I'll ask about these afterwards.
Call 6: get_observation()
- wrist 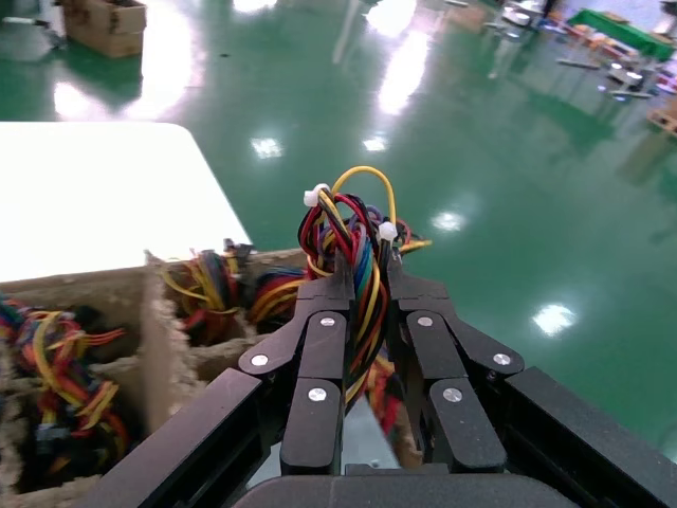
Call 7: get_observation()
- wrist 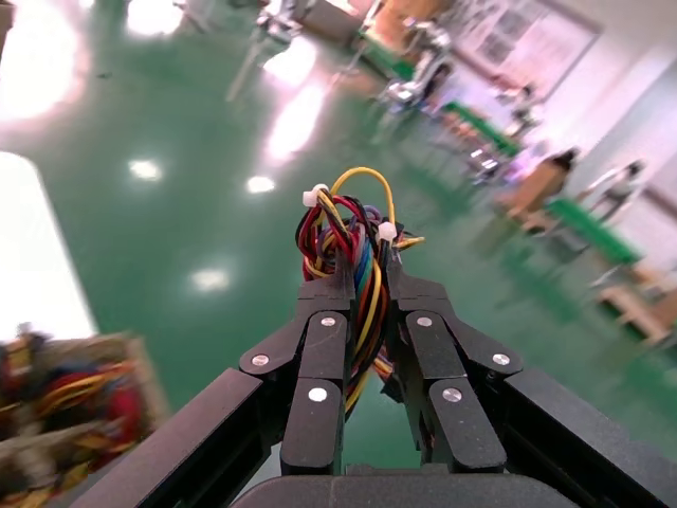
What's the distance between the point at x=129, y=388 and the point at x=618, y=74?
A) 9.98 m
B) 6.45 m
B)
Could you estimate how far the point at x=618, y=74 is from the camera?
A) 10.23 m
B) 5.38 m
B)
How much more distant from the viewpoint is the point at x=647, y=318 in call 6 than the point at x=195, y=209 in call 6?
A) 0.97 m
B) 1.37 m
B)
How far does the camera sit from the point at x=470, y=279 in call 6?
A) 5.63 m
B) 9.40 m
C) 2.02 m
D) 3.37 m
C)
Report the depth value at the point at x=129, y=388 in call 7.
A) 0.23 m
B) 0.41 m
B)
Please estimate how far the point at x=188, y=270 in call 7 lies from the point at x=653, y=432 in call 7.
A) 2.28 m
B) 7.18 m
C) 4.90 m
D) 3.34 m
D)
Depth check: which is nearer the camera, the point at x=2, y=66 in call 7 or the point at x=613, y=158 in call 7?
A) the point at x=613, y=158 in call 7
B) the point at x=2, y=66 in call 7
B)
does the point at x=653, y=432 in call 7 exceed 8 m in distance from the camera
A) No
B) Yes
A)
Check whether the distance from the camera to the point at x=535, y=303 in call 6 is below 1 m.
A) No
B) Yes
A)
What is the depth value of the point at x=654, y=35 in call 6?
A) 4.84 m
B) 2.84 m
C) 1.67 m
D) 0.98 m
A)
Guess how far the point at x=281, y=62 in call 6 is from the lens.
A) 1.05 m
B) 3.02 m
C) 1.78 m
B)
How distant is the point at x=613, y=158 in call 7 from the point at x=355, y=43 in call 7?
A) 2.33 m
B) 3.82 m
B)
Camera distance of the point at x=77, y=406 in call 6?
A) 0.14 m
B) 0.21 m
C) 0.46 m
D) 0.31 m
D)
